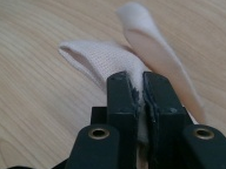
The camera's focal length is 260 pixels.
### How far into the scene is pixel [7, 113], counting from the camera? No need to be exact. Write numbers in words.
nineteen centimetres

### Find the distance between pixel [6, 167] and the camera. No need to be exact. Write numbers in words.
sixteen centimetres

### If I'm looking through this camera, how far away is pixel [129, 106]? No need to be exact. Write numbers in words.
eight centimetres

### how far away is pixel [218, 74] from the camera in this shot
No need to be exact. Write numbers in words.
eighteen centimetres

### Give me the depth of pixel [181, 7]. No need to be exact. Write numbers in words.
twenty-three centimetres

